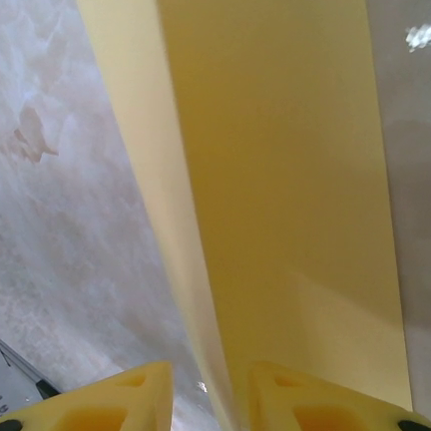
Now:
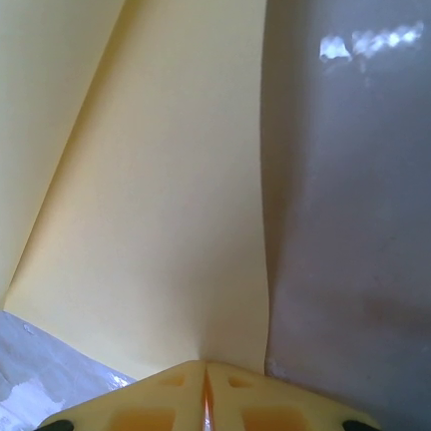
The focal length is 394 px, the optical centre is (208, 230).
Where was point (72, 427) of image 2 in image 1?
on the gripper
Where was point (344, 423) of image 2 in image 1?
on the gripper
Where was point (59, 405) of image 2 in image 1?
out of view
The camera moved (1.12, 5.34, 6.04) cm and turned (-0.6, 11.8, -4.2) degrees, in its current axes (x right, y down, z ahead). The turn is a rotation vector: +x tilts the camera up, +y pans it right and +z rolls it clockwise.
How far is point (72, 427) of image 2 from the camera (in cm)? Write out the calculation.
Match in image 1: it moves with the camera, so can't triangulate
Depth ≈ 6.1 cm
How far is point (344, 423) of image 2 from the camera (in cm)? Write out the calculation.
Match in image 1: it moves with the camera, so can't triangulate
Depth ≈ 6.2 cm
